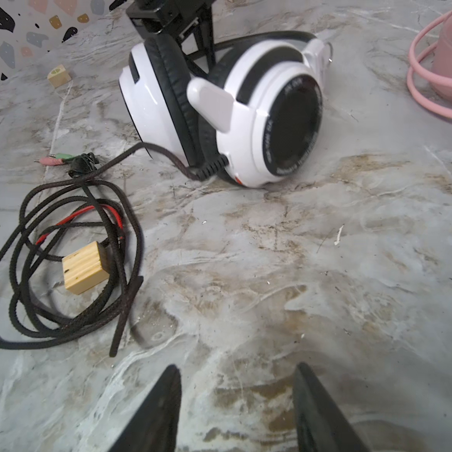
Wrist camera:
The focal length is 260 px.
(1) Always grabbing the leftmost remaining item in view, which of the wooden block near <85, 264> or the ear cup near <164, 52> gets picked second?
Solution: the ear cup
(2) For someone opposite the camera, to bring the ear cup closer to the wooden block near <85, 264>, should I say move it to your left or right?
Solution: right
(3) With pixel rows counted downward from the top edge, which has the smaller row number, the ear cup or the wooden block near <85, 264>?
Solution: the ear cup
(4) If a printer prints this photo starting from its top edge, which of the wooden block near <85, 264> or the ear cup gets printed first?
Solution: the ear cup
